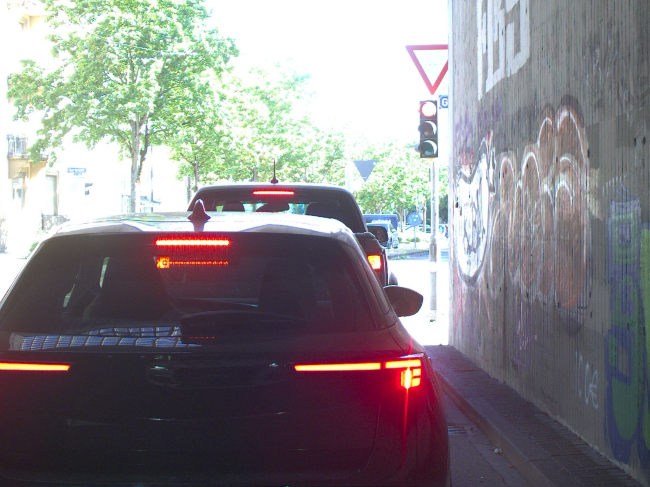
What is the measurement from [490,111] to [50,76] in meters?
44.6

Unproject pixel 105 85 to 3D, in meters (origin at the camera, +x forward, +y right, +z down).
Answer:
(54.16, -8.55, -6.10)

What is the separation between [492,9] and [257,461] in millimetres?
9769

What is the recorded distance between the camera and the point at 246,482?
4304 millimetres

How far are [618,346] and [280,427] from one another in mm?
4322

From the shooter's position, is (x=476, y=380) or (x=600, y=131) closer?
(x=600, y=131)

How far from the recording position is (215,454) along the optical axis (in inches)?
169

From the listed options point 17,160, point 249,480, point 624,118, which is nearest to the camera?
point 249,480

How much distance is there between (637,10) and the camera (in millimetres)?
7559

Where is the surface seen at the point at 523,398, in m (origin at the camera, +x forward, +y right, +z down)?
(11.18, 1.59, 1.24)

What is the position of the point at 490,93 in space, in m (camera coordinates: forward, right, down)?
(13.52, 1.61, -1.45)

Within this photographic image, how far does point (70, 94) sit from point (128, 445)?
172ft

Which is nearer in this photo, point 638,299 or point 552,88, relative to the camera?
point 638,299

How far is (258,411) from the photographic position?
4.33 metres

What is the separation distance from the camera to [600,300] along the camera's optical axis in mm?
8593

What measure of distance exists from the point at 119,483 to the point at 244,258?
0.95 m

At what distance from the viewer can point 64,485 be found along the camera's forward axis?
438cm

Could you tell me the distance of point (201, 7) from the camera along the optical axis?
55.5 m

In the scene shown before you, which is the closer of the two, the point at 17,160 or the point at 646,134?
the point at 646,134

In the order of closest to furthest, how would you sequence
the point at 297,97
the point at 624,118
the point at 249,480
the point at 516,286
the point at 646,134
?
the point at 249,480
the point at 646,134
the point at 624,118
the point at 516,286
the point at 297,97

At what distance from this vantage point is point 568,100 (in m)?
9.64

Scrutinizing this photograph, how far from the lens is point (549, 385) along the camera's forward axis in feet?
34.2

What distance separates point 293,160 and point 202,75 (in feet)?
75.2
